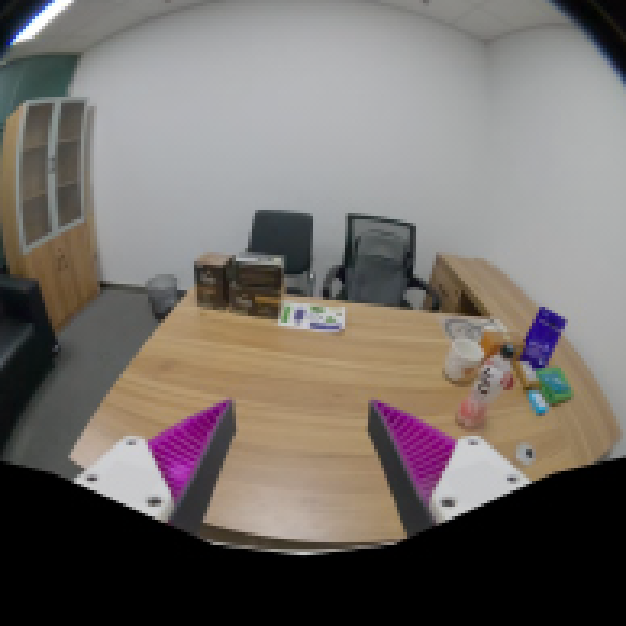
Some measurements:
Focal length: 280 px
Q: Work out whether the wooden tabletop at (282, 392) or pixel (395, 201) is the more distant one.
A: Pixel (395, 201).
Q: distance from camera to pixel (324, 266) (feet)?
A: 6.6 ft.
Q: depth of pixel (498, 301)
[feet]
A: 3.6 ft.
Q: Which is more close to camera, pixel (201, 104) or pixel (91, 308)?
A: Pixel (201, 104).
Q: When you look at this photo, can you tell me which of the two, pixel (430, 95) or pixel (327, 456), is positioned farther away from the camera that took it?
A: Pixel (430, 95).
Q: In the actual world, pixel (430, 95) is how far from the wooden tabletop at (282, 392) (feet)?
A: 6.5 ft.
